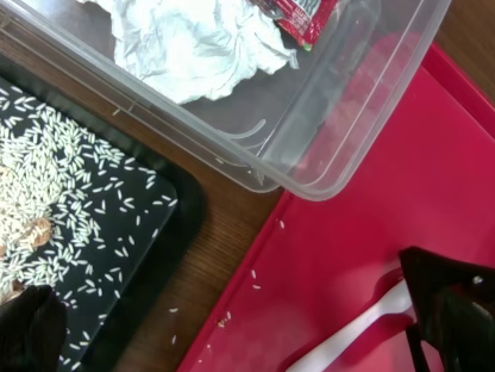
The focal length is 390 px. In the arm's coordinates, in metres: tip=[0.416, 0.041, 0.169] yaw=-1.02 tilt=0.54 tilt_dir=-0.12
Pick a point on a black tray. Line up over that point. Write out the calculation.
Black tray: pixel (170, 223)
Where the gripper would land: (156, 207)
Gap right in the image ≈ 0.011 m
Gap up in the image ≈ -0.011 m
Image right, in the arm's axes = (cos(yaw), sin(yaw)) = (cos(-1.02), sin(-1.02)) = (0.523, -0.852)
Image up, in the arm's axes = (-sin(yaw), cos(yaw)) = (0.852, 0.523)
Move = gap right × image right + gap up × image up = 0.011 × (0.523, -0.852) + (-0.011) × (0.852, 0.523) = (-0.004, -0.015) m
Goal = tip + move = (0.416, 0.041) + (-0.004, -0.015) = (0.412, 0.026) m
Length of the move = √((-0.004)² + (-0.015)²) = 0.016 m
Lined up to begin with (within 0.02 m)? 0.016 < 0.02, so yes
